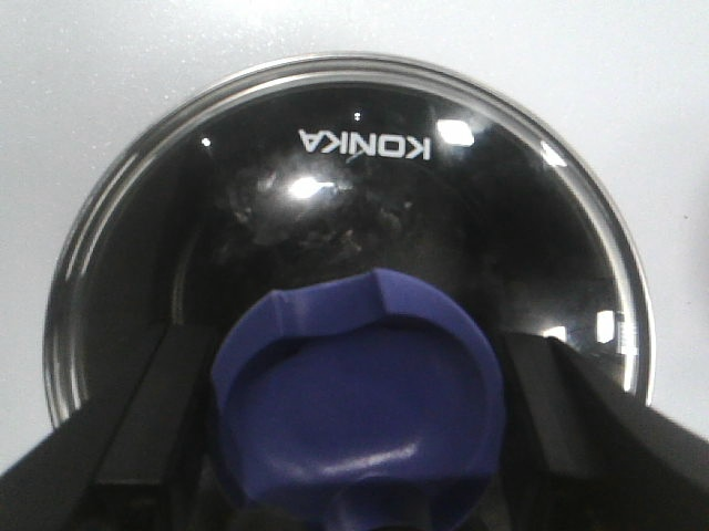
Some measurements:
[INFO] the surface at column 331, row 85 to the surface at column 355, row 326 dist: 81 mm
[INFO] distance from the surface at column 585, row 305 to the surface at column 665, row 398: 137 mm
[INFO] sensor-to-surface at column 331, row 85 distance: 152 mm
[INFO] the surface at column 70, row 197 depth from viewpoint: 241 mm
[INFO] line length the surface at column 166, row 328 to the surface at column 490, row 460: 63 mm
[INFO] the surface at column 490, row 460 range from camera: 96 mm
